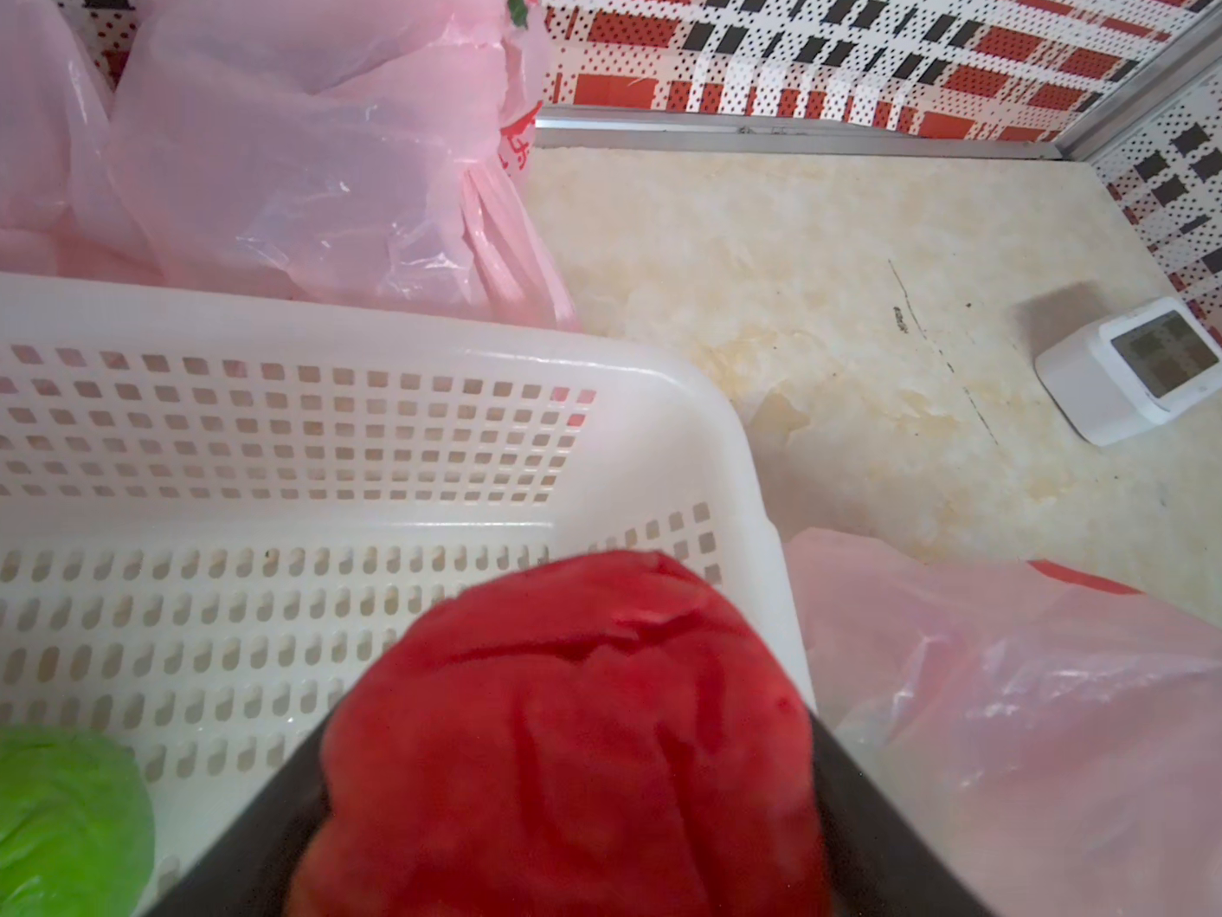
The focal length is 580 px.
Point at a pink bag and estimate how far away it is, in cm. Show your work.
Position in the image: (333, 70)
Endpoints: (116, 102), (536, 102)
Size in pixels = 536 - 116 = 420 px
Physical size ≈ 16.2 cm
Depth = focal length · physical size / size in pixels = 580 · 16.2 / 420 = 22.4 cm
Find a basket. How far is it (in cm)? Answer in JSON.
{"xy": [85, 503], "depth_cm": 21.9}
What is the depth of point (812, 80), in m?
0.48
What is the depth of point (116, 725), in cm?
20.5
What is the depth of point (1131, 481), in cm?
43.0
